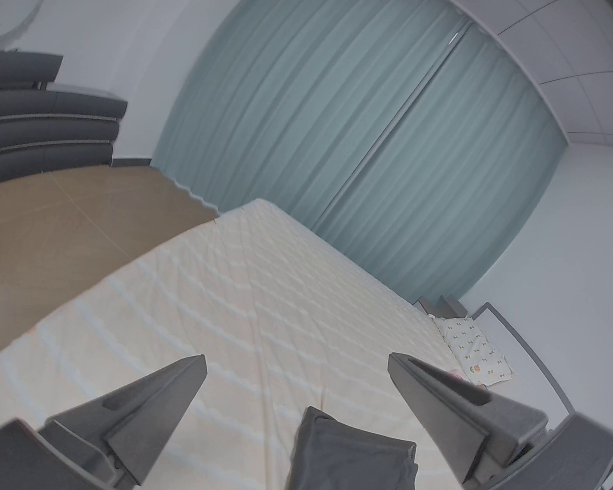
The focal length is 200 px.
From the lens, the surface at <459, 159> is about 1369 mm away.
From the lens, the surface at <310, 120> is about 1423 mm away.
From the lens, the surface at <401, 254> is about 1676 mm away.
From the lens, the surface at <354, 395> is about 417 mm away.
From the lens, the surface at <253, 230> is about 834 mm away.
